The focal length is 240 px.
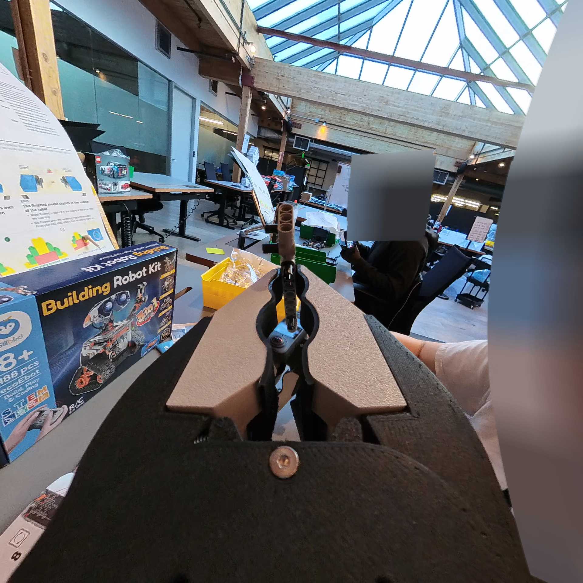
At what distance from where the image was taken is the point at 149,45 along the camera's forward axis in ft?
14.67

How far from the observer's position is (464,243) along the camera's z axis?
4.00m

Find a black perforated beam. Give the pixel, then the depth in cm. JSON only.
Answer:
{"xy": [289, 293], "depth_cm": 14.1}

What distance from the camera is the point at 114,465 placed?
0.05 m

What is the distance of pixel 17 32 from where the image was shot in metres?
2.00

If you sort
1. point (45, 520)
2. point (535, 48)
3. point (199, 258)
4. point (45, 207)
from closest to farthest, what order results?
1. point (45, 520)
2. point (45, 207)
3. point (199, 258)
4. point (535, 48)

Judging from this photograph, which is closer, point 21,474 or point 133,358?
point 21,474

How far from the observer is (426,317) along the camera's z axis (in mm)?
2942

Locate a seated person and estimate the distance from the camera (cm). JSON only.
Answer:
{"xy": [388, 277], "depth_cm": 119.7}

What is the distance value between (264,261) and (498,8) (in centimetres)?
706.5

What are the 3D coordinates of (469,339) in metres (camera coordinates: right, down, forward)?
(1.962, 0.523, 2.690)

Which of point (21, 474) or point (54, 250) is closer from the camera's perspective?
point (21, 474)

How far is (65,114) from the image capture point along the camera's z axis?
353.9 cm

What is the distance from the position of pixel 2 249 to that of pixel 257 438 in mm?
466

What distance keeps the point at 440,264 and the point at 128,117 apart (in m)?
5.86

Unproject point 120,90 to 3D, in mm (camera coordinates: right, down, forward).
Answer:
(-2973, -3478, 4242)

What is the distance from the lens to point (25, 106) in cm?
39.4

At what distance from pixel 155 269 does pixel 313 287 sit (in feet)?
1.42

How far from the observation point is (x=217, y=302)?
28.74 inches
